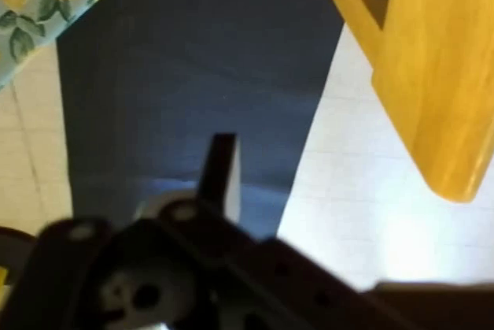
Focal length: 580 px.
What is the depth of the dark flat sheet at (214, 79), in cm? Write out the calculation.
Actual size ≈ 69.8 cm
Opposite edges: (58, 54), (320, 96)
Size in the image = √((320 - 58)² + (96 - 54)²) = 265 px
Depth = focal length · actual size / size in the image = 580 · 69.8 / 265 = 152.8 cm
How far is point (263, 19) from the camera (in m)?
1.413
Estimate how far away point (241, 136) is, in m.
1.683
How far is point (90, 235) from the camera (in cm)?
10.5
